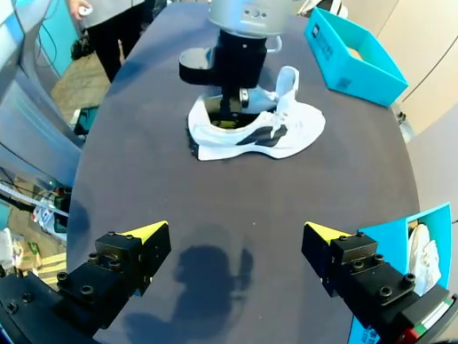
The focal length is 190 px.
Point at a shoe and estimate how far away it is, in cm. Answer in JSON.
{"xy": [279, 132], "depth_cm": 33.4}
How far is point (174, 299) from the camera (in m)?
0.249
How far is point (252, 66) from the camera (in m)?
0.222
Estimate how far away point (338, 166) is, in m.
0.392
